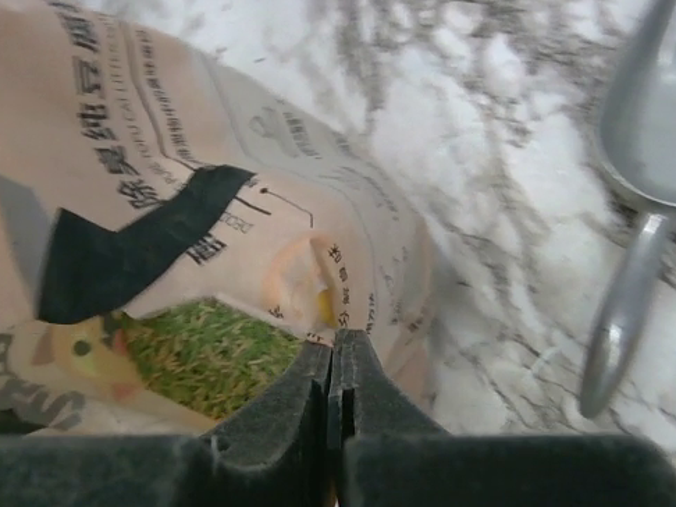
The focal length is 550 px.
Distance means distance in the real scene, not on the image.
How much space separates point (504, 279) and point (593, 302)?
0.045 metres

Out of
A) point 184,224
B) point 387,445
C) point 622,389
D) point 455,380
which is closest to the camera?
point 387,445

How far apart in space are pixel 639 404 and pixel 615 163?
0.372 feet

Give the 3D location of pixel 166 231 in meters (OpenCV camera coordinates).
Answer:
(-0.044, -0.005, 0.142)

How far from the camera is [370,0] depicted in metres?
0.347

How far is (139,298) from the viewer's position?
5.35 inches

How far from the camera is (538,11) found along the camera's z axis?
30.0 cm

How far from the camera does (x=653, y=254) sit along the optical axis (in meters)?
0.227

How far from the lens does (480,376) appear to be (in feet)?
0.922

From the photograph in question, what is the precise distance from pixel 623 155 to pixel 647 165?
0.014 m

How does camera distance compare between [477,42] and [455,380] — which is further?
[477,42]

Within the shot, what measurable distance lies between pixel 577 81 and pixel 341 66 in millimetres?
142

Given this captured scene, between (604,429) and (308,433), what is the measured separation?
0.738ft

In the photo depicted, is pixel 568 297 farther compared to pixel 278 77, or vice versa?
pixel 278 77

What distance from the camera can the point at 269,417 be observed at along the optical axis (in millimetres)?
86

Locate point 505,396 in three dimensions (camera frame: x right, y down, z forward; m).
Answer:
(0.086, 0.073, 0.274)

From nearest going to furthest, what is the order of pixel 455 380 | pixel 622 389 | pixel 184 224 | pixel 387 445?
1. pixel 387 445
2. pixel 184 224
3. pixel 622 389
4. pixel 455 380

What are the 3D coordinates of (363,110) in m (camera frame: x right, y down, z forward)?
(0.016, -0.087, 0.336)

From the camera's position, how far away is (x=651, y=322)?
0.827 feet

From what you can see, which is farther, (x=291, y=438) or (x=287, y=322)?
(x=287, y=322)

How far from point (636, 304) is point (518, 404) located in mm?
81

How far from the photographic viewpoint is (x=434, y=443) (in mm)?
34

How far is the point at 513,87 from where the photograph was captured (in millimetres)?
299
